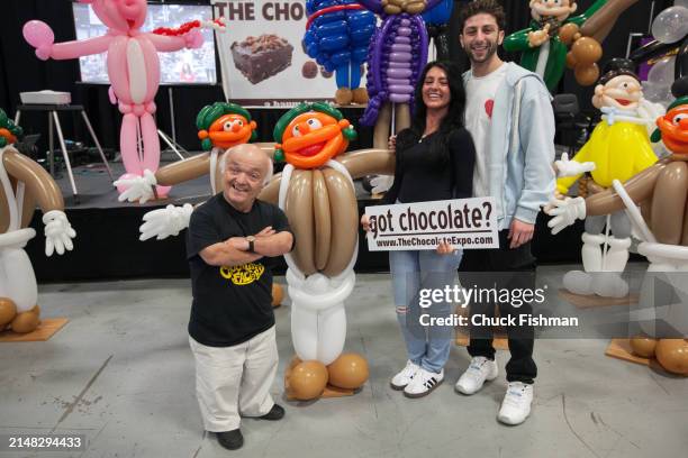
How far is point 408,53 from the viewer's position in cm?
280

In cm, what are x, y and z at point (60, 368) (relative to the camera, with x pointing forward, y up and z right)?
(242, -65, -132)

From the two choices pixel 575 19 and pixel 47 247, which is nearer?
pixel 47 247

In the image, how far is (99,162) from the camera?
5.56 m

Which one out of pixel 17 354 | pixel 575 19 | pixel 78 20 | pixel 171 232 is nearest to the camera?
pixel 171 232

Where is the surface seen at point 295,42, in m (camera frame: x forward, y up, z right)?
(5.31, 1.91, -0.50)

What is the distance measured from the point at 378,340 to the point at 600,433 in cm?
111

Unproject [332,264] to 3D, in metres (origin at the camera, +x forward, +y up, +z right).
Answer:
(2.01, -0.14, -0.05)

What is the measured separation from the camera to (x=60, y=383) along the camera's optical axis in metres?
2.29

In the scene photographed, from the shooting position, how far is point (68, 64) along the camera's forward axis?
20.1 ft

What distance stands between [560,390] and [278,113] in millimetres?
4269

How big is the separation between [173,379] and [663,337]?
221 centimetres

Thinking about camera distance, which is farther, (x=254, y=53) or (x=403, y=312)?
(x=254, y=53)

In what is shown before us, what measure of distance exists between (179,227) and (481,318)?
1.31 meters

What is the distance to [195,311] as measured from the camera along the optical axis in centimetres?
177

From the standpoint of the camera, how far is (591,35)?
3.01 meters

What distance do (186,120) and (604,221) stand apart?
4872 mm

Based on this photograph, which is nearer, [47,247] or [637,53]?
[47,247]

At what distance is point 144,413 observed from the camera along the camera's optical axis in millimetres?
2055

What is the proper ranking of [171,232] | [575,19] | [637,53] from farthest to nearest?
[637,53] → [575,19] → [171,232]

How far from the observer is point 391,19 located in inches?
108

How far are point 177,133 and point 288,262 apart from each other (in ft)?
15.8

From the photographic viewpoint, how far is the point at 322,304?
202 centimetres
